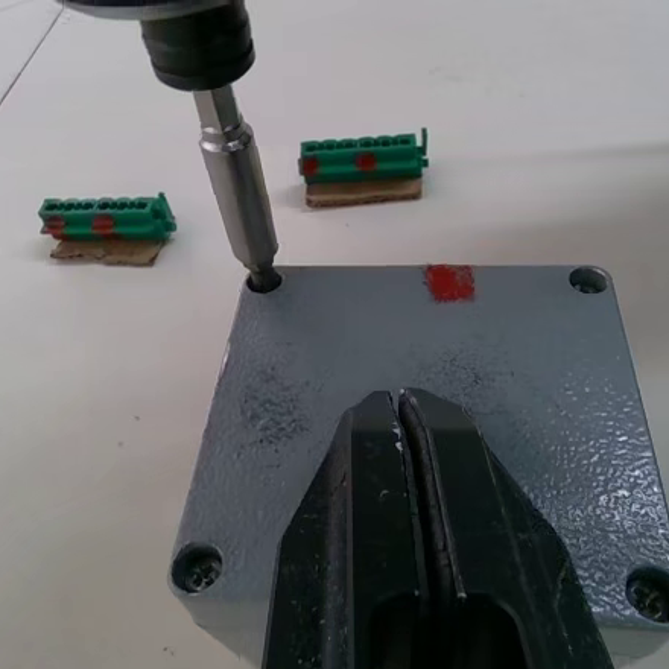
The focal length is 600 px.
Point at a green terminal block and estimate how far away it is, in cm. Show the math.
Pixel: (122, 219)
Edge pixels: (43, 223), (172, 216)
Size in pixels = sqrt((172 - 43)**2 + (223 - 216)**2) = 129 px
True size ~ 4.5 cm
Distance = focal length * true size / size in pixels = 600 * 4.5 / 129 = 20.9 cm
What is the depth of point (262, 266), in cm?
12.7
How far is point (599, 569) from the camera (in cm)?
8.9
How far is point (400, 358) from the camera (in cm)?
11.8
